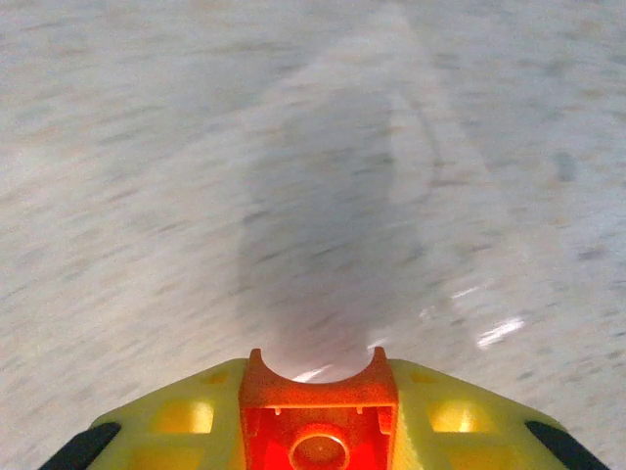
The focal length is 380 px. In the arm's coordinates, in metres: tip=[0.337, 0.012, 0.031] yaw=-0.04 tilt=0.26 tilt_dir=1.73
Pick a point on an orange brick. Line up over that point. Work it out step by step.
Orange brick: at (319, 421)
Spot straight below the gripper: (320, 381)
Offset right in the image ≈ 0.001 m
Offset up in the image ≈ 0.002 m
Image right, in the arm's axes = (cos(yaw), sin(yaw)) = (cos(-0.04), sin(-0.04)) = (0.999, -0.040)
Image up, in the arm's axes = (-sin(yaw), cos(yaw)) = (0.040, 0.999)
Move = offset right × image right + offset up × image up = 0.001 × (0.999, -0.040) + 0.002 × (0.040, 0.999) = (0.001, 0.002) m
New position = tip + move = (0.337, 0.012) + (0.001, 0.002) = (0.338, 0.014) m
Distance to move = √(0.001² + 0.002²) = 0.002 m
Lined up before the move (within 0.02 m)? 0.002 < 0.02, so yes
